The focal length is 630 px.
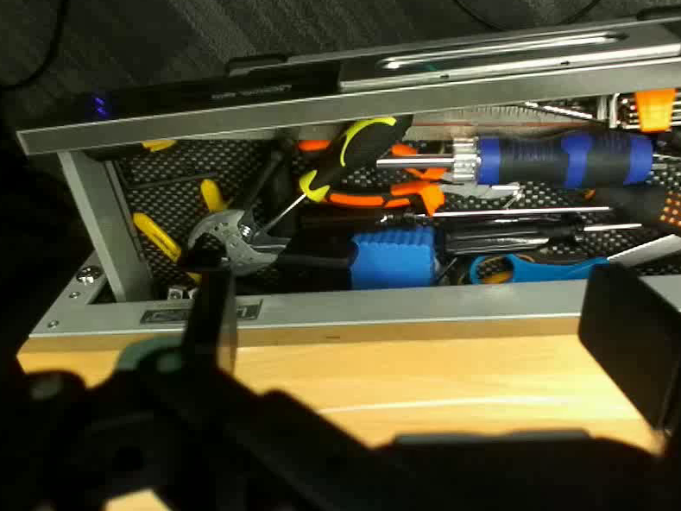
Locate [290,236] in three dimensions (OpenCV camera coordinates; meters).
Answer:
(-0.042, -0.016, 0.521)

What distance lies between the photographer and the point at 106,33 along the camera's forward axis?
3.986 feet

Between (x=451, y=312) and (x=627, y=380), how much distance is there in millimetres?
330

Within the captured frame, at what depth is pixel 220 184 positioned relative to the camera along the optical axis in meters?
0.532

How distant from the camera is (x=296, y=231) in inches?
20.52

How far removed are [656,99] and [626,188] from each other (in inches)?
2.74

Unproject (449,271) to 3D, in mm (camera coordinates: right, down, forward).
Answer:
(90, 14, 530)

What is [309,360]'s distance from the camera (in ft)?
1.619

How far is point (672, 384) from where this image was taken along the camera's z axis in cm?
12.7

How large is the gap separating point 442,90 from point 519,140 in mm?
85

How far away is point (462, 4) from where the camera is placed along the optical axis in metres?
1.134

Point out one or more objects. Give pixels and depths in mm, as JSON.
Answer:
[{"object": "blue-black driver", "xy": [570, 160], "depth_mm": 464}]

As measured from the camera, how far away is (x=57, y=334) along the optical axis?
1.627 ft

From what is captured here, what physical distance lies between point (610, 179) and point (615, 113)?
46 millimetres

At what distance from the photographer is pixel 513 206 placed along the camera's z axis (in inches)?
20.04
